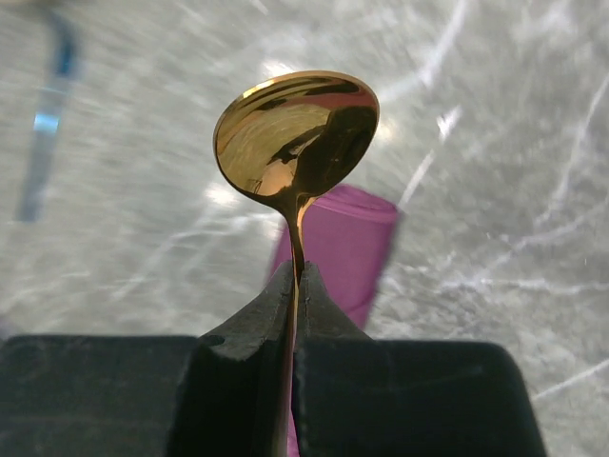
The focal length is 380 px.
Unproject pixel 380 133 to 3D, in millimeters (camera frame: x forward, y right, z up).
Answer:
(292, 54, 72)

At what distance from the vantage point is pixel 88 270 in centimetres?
38.8

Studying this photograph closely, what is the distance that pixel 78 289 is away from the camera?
0.395 metres

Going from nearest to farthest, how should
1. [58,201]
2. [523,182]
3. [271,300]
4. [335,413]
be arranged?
[335,413]
[271,300]
[523,182]
[58,201]

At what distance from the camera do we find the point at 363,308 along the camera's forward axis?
0.302 meters

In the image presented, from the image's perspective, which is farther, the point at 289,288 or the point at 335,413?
the point at 289,288

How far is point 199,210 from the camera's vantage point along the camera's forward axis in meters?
0.343

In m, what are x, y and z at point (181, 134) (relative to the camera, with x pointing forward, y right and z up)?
(0.337, -0.118, 0.083)

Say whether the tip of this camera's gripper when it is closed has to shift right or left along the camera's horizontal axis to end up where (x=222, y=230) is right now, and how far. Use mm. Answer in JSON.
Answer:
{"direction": "left", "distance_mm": 76}

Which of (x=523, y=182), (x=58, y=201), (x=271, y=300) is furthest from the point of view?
(x=58, y=201)

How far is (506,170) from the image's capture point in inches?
10.73

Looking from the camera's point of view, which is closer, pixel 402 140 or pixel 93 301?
pixel 402 140

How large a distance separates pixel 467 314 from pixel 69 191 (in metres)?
0.395

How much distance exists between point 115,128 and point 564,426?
1.514ft

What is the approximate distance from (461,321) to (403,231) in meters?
0.085

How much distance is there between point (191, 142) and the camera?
0.336 m

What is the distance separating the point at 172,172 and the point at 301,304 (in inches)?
11.14

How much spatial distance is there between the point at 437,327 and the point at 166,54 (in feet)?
1.083

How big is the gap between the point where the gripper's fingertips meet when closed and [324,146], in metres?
0.061

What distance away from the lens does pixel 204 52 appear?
321 millimetres

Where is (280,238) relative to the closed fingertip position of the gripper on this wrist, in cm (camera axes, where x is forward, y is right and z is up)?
(17.6, -2.2, 0.8)

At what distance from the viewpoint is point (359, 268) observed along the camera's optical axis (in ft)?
0.968

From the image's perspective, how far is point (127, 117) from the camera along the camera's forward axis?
0.349m

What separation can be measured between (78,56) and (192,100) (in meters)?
0.131

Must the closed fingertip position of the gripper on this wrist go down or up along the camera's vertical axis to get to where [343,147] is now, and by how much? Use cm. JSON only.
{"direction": "up", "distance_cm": 4.1}

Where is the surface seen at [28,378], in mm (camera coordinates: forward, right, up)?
(32, -24, -13)
